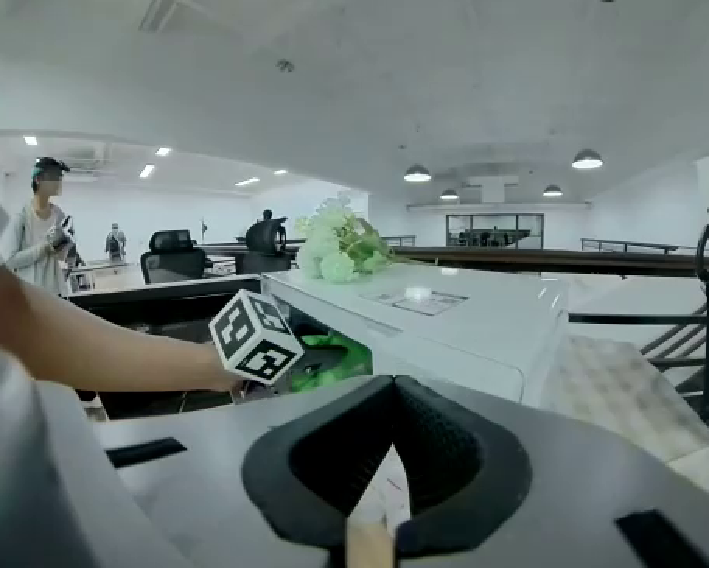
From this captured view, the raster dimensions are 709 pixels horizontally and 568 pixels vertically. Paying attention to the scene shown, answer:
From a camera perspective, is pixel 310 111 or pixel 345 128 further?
pixel 345 128

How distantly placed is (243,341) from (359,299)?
0.436 ft

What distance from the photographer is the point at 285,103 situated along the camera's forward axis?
274.6 centimetres

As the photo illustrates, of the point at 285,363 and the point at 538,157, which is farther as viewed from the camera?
the point at 538,157

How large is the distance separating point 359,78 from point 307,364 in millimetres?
3814

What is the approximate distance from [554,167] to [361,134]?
4.362 metres

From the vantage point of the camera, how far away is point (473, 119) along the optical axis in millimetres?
3097

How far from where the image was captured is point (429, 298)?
225mm

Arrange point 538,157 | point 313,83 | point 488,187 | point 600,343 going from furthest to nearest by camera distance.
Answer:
1. point 488,187
2. point 538,157
3. point 313,83
4. point 600,343

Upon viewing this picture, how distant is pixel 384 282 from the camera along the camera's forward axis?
30.5 centimetres

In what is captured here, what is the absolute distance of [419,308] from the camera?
197 millimetres

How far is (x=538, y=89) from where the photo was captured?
196.3 cm

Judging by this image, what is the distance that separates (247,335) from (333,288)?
0.111 meters

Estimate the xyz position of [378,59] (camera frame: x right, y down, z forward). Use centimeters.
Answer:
(20.1, -289.8, 227.4)

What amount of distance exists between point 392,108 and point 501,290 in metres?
4.223

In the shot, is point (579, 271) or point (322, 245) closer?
point (322, 245)

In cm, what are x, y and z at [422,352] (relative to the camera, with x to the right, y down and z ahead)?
(3.9, 4.2, 13.4)

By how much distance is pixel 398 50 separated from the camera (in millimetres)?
2070

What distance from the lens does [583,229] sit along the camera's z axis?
13.839 ft

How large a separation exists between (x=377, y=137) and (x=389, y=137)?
0.256 meters

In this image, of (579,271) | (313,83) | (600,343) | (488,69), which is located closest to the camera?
(600,343)

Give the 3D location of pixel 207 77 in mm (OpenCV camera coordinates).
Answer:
(-1843, -2331, 1985)

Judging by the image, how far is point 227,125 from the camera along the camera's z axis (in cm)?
247.9
